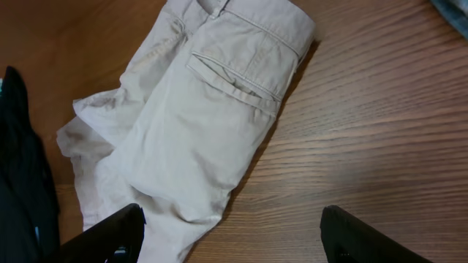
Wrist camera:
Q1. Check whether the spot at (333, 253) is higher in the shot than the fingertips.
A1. no

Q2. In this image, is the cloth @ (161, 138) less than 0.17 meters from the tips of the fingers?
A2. no

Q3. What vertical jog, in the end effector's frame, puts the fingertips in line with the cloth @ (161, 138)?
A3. 0.067 meters down

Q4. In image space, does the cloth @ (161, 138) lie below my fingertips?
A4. no

